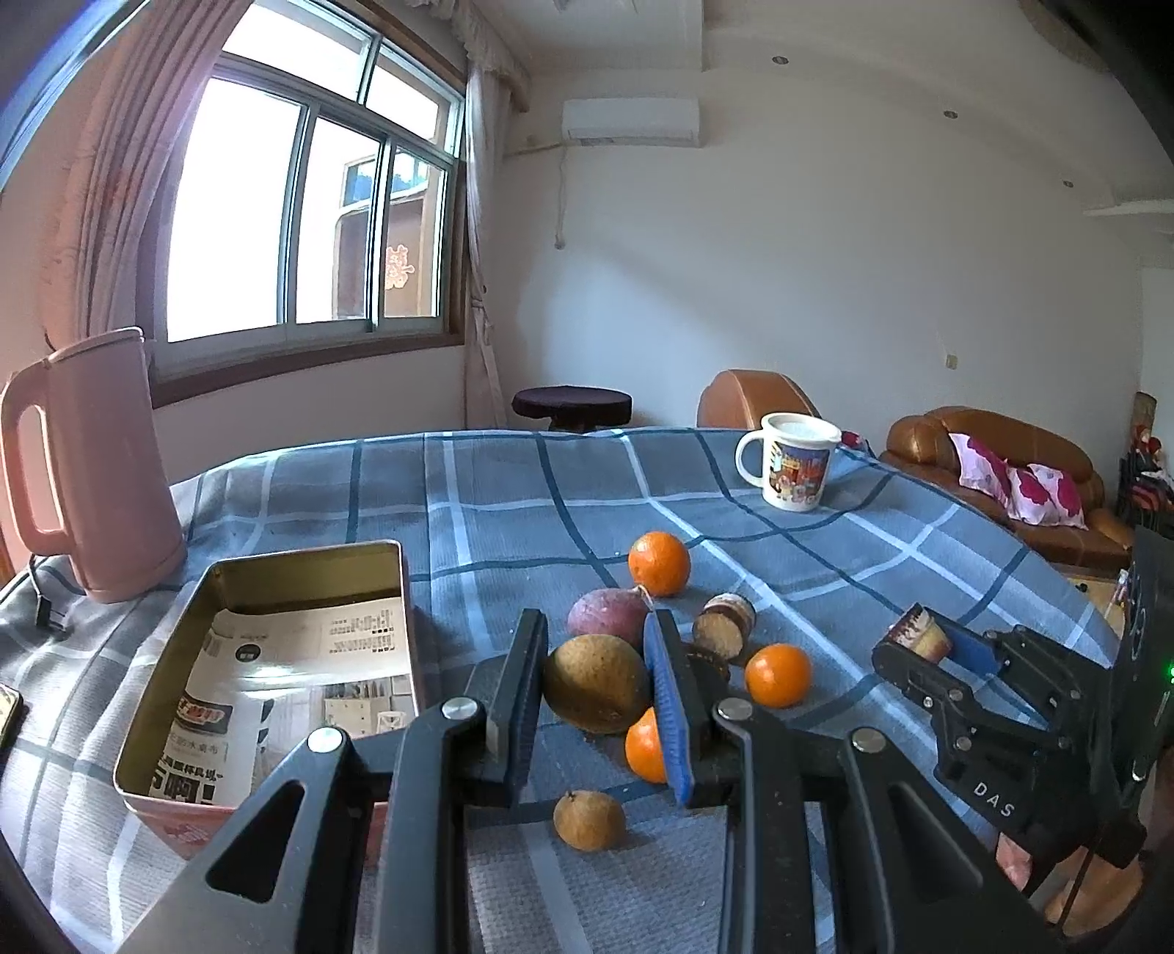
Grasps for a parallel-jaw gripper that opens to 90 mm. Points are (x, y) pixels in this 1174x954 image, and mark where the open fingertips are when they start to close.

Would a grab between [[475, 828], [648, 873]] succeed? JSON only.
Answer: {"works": false, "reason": "slips"}

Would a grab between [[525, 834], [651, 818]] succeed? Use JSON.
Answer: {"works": true}

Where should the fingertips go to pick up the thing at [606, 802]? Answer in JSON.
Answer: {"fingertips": [[528, 820], [651, 832]]}

